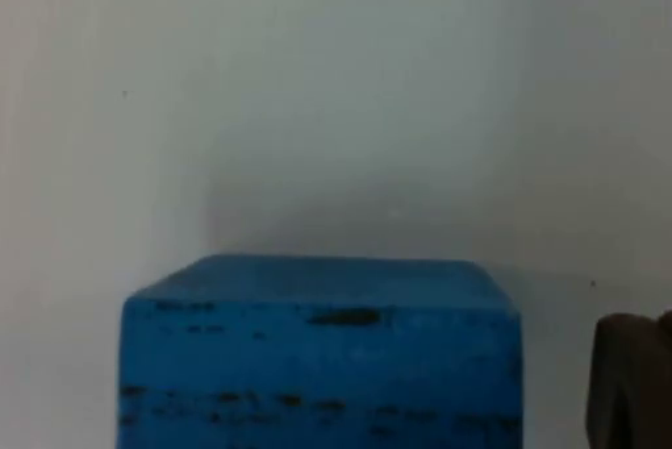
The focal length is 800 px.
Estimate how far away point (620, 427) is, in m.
0.11
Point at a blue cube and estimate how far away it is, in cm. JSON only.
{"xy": [250, 350], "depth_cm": 10.8}
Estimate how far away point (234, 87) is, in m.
0.16
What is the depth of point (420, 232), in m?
0.16
